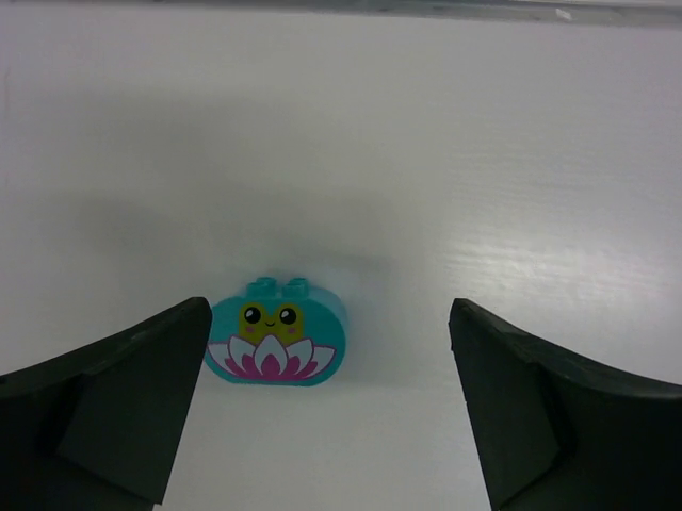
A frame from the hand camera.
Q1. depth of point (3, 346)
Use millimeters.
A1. Along the camera's viewing axis, point (3, 346) is 217 millimeters out.

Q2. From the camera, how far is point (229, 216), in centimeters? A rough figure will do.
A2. Along the camera's viewing axis, point (229, 216) is 20 centimeters out.

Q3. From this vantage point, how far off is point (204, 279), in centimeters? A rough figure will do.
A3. Relative to the camera, point (204, 279) sits at a depth of 21 centimeters.

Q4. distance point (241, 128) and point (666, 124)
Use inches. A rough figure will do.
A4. The distance separating point (241, 128) and point (666, 124) is roughly 8 inches.

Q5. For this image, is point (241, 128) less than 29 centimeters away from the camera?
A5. Yes.

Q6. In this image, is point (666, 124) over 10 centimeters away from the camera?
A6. Yes.

